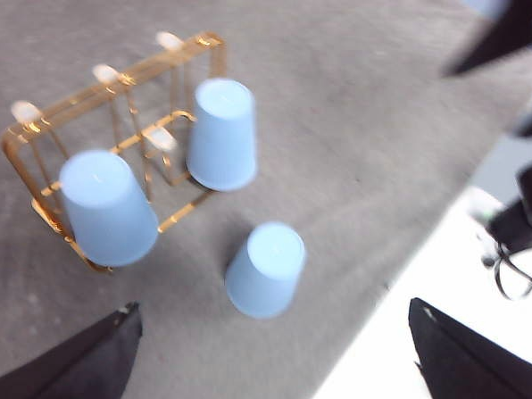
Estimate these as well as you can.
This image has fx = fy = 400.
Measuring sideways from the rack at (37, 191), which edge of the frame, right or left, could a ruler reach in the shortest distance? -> left
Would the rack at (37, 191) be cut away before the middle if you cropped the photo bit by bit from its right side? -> no
